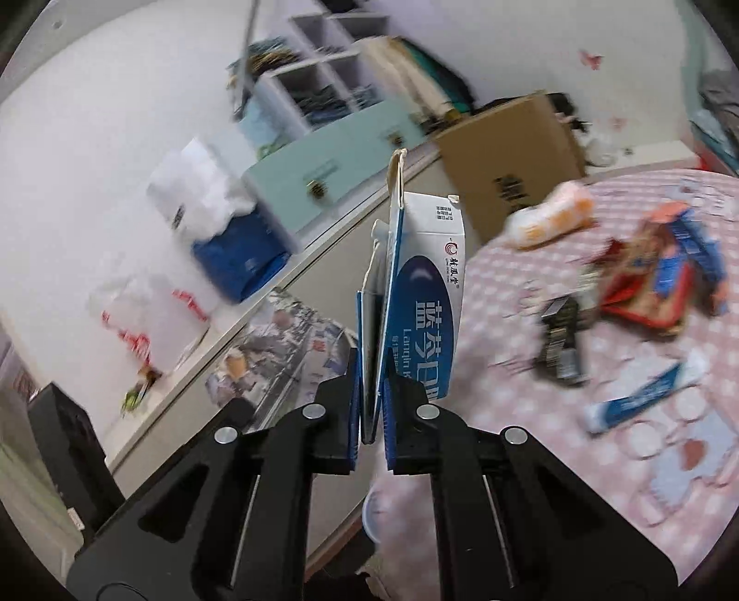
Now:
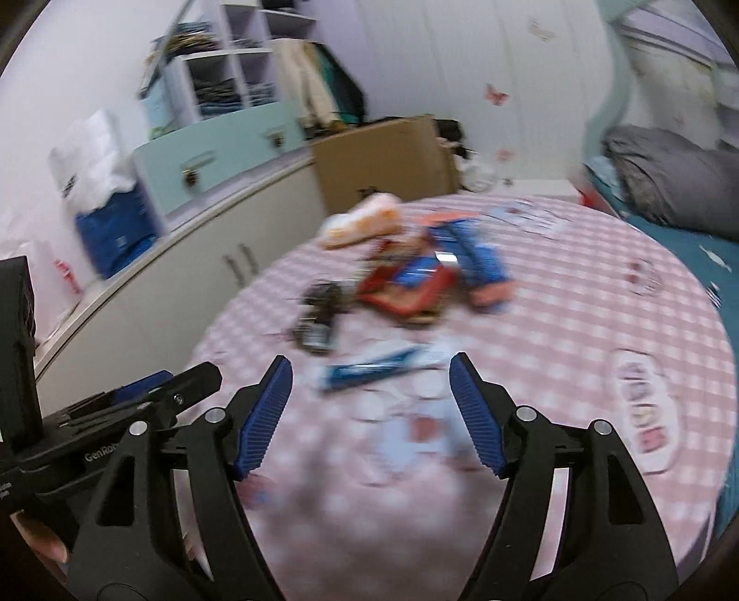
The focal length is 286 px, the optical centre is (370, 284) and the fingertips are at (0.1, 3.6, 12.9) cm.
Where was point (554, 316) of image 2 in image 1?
out of view
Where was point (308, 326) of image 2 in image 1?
[558, 353]
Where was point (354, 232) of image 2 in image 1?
[552, 229]
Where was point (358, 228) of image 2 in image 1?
[556, 224]
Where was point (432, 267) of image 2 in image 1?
[678, 270]
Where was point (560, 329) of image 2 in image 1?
out of view
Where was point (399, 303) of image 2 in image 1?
[656, 316]
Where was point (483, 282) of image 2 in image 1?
[717, 281]
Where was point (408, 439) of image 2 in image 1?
[682, 468]
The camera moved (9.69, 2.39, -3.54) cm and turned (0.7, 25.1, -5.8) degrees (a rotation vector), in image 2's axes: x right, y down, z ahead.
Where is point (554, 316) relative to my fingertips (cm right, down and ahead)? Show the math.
Match in image 1: out of view, so can't triangulate
Depth by eye: about 18.8 cm
Right of the camera: about 14.4 cm
Down from the camera: about 2.5 cm
Offset = (right, down, depth) - fingertips = (14.4, 2.5, 18.8) - (0.1, 3.6, 12.9) = (14.3, -1.1, 5.9) cm
Would the fingertips close on that exact spot? no
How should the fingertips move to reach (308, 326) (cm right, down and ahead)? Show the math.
Match in image 1: (558, 353)
Lens distortion: too large to triangulate
Depth by eye: about 23.8 cm
Right of the camera: about -5.3 cm
Down from the camera: about 3.6 cm
Offset = (right, down, depth) - fingertips = (-5.3, 3.6, 23.8) - (0.1, 3.6, 12.9) = (-5.4, 0.0, 10.9) cm
Would the fingertips close on that exact spot? no
